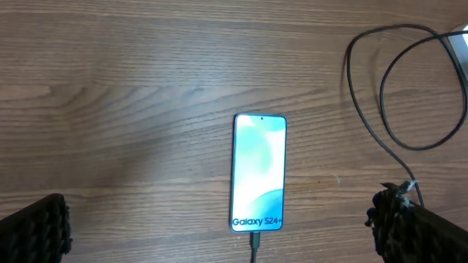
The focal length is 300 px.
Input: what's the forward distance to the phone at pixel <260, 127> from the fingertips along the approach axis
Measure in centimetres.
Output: approx. 28.1 cm
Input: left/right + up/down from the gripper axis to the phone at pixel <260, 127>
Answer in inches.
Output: right 2.5 in, down 5.3 in
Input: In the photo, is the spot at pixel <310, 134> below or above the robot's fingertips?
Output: above
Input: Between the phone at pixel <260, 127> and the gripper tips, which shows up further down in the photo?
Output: the gripper tips
